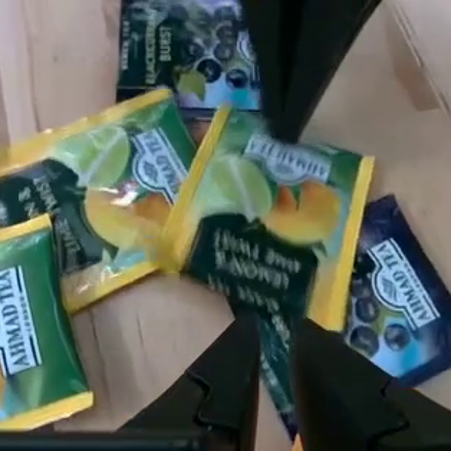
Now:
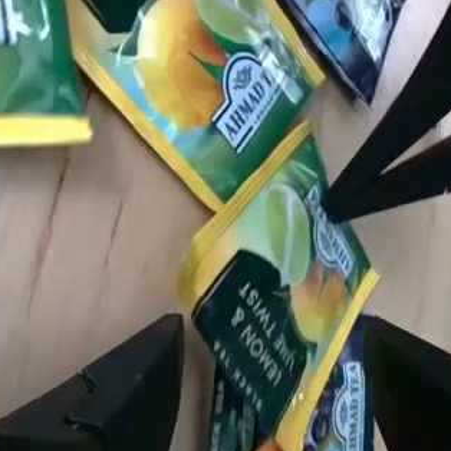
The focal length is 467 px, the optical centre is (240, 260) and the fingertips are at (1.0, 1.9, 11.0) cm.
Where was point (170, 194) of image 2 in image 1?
[156, 285]
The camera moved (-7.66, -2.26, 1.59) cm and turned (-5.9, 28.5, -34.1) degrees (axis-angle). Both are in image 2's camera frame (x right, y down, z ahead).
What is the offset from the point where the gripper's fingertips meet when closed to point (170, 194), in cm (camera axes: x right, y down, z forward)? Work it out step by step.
In image 1: (156, 285)
Lens distortion: small
Without the rotation = (156, 285) rotated by (5.9, -28.5, 34.1) degrees = (-102, 94)
Parallax in x = -102 − 170 = -272 px
Pixels from centre = -102 − 240 = -342 px
Depth = (focal length × move right − pixels from centre × move ahead) / parallax = (467 × (-7.66) − (-342) × 1.59) / (-272) = (-3577.22 − (-543.78)) / (-272) = -3033.44 / (-272) = 11.2 cm
Right of the camera = (x − centre x) × depth / focal length = (170 − 240) × 11.2 / 467 = -1.7 cm
Down from the camera = (y − centre y) × depth / focal length = (194 − 260) × 11.2 / 467 = -1.6 cm
Offset = (right, down, depth) − fingertips = (-1.7, -1.6, 11.2) − (1.0, 1.9, 11.0) = (-2.7, -3.5, 0.2) cm
Is that point where the fingertips would close? no
